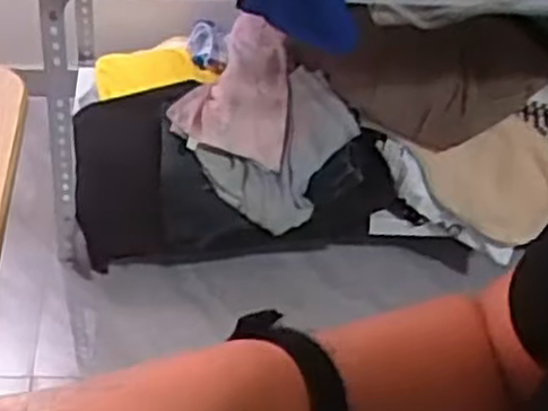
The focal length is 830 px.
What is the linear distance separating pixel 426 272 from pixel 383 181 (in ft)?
0.746

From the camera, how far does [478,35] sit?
143.7cm

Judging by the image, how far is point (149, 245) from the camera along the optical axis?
1.342 meters

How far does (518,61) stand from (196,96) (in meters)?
0.575

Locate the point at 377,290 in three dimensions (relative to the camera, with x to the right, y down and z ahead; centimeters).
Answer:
(18.2, 15.1, 149.9)

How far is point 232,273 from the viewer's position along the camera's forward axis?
142.7 centimetres

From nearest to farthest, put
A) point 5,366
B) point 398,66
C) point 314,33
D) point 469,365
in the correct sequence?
point 469,365 → point 314,33 → point 5,366 → point 398,66

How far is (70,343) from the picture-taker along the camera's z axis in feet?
4.370

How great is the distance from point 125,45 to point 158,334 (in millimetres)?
560

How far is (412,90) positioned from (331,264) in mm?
340

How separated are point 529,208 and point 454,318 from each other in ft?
3.333

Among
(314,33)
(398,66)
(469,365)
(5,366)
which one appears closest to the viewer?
(469,365)

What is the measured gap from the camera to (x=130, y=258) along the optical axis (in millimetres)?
1345

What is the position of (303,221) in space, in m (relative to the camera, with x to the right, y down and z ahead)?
(0.045, 0.026, 1.329)

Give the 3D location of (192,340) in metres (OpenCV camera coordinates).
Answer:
(-0.137, 0.227, 1.393)

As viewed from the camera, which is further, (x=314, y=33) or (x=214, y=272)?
(x=214, y=272)

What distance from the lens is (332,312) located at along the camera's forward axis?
1.472 meters

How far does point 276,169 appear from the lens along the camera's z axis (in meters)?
1.350

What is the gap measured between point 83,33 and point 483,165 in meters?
0.722

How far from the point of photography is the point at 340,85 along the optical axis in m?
1.368

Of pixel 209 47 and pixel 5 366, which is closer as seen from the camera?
pixel 5 366

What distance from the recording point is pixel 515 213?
4.519 ft

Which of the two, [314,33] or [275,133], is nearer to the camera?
[314,33]
